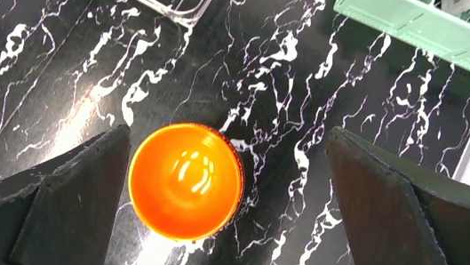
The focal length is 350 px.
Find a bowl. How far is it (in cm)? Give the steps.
Pixel: (185, 183)
Edges: (185, 124), (185, 239)
Apparent span = 239 - 124 = 115 px
Physical span ≈ 11.0 cm
Distance from the camera = focal length · physical span / apparent span = 350 · 11.0 / 115 = 33.5 cm
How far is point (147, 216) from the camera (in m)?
0.341
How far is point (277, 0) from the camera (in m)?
0.462
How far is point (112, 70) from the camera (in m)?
0.439
